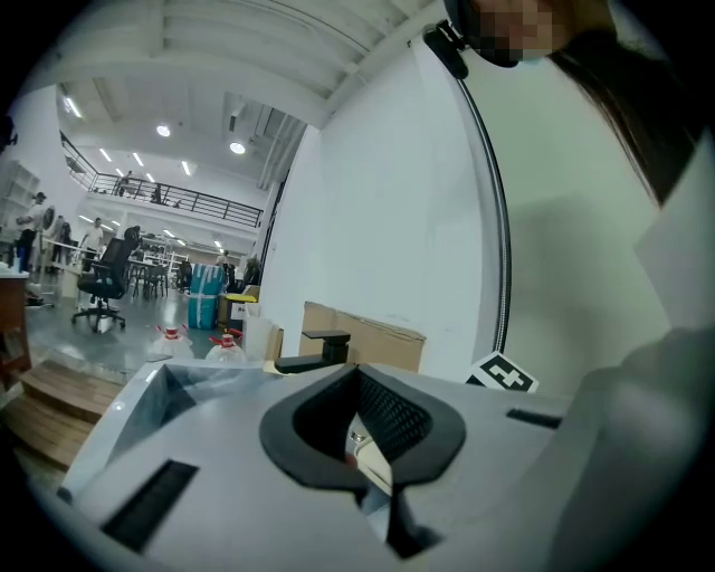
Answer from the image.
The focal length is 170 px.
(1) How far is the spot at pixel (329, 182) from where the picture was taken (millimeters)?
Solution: 872
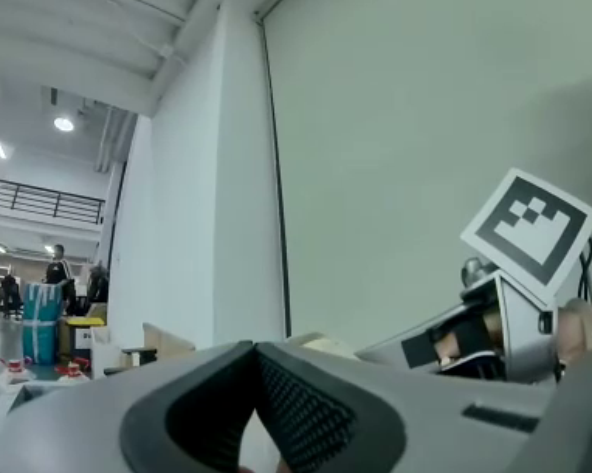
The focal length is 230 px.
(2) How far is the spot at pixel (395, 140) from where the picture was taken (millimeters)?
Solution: 535
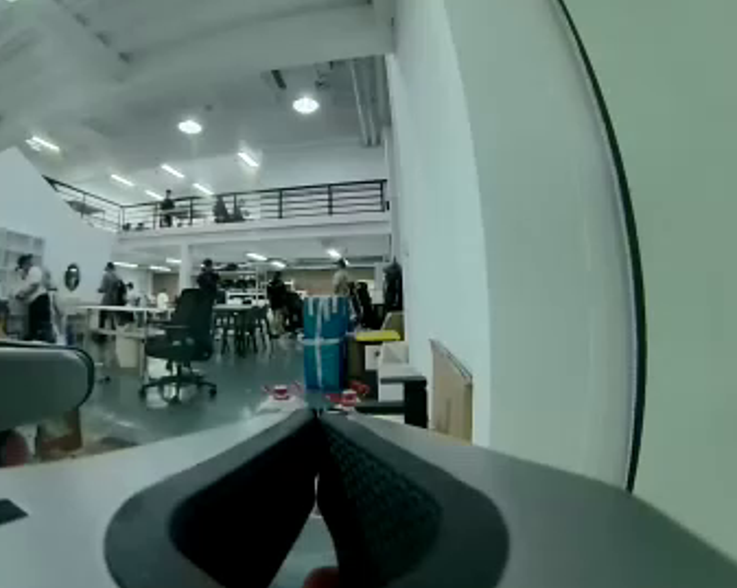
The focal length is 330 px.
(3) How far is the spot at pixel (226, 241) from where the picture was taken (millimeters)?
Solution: 4336
